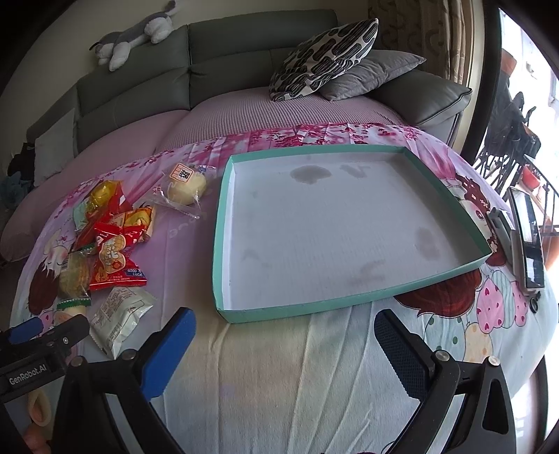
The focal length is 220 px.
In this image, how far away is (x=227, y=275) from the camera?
197 millimetres

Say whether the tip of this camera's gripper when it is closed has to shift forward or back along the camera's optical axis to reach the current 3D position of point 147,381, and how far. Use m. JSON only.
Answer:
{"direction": "back", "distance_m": 0.075}

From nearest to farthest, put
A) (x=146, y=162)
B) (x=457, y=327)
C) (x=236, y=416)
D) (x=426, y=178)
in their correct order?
(x=236, y=416) → (x=457, y=327) → (x=426, y=178) → (x=146, y=162)

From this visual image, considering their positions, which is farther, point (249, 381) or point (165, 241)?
point (165, 241)

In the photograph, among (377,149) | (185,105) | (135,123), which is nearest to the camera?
(377,149)

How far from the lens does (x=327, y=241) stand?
0.217 metres

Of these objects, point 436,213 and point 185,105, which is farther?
point 185,105

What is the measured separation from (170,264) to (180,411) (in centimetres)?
15.2

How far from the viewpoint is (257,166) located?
0.987 ft

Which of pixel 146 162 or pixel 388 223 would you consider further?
pixel 146 162

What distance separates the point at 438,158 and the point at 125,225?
552mm

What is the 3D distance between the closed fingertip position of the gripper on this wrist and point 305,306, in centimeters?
3.1

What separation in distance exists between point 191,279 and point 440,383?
0.212 metres

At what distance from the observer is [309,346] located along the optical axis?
0.155 m

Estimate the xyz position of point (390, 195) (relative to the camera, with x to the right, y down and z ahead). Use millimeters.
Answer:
(143, -69, 258)

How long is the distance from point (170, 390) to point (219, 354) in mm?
58

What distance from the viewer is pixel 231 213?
0.251 meters

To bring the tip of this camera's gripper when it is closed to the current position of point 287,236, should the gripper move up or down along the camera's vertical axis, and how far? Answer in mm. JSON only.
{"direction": "up", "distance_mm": 46}

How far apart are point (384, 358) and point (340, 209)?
17.1 cm

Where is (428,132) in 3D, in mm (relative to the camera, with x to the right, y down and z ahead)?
(457, -358, 491)

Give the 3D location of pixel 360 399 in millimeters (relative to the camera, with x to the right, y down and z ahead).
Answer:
(57, 115, 123)

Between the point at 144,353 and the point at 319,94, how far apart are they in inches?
28.01

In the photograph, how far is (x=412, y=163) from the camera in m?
0.286

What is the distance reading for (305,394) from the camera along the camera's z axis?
13.1cm

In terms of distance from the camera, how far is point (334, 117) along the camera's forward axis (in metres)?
0.453

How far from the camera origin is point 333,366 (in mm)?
143

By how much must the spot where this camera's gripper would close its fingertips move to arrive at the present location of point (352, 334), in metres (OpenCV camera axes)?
(0.054, 0.034, 0.028)
